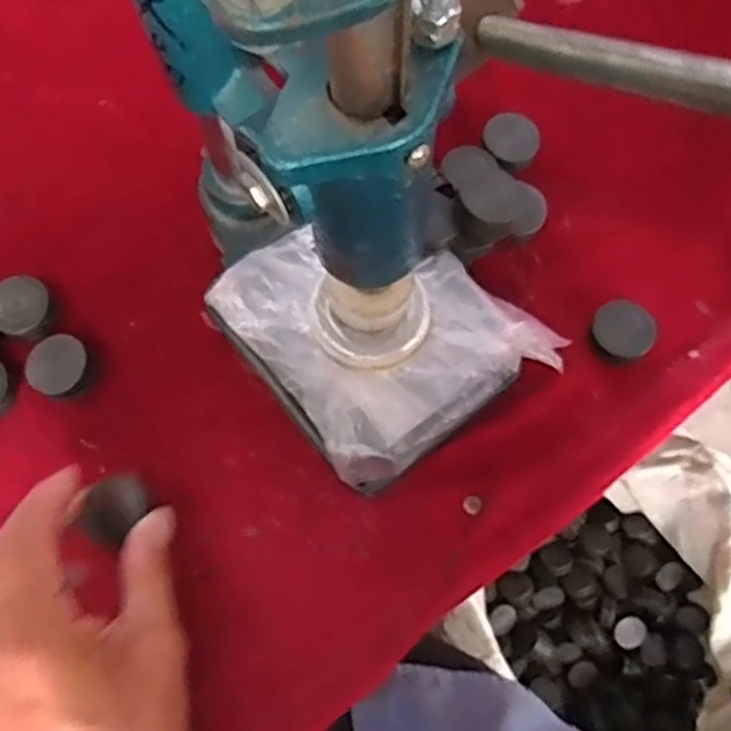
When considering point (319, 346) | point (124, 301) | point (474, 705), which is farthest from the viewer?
point (474, 705)

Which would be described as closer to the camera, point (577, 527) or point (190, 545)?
point (190, 545)

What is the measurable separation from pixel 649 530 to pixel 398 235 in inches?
24.37

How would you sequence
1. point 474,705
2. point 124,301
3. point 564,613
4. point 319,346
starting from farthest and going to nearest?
point 564,613
point 474,705
point 124,301
point 319,346

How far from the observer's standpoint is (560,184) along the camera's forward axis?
1.418ft

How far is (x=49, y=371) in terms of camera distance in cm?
39.0

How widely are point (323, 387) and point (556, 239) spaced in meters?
0.168

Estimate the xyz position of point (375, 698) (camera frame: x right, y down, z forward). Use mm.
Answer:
(7, 222, 500)

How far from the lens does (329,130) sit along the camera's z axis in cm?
21.3

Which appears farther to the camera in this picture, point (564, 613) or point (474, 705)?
point (564, 613)

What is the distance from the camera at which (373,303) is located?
1.078ft

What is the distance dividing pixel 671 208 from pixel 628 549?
1.560 ft

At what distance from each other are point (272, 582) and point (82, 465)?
117 millimetres

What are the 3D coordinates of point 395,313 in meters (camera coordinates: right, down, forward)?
(0.014, -0.023, 0.336)

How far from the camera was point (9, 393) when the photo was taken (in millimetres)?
400

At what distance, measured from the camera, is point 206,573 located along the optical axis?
0.375 metres

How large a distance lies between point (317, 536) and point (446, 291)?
141mm

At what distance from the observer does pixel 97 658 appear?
28.1cm

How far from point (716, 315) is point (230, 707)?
0.323 metres

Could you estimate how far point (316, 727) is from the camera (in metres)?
0.357

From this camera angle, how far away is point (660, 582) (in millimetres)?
770

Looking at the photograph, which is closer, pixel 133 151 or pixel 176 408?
pixel 176 408

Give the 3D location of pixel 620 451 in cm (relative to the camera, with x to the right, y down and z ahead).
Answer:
(13.4, 4.5, 39.4)
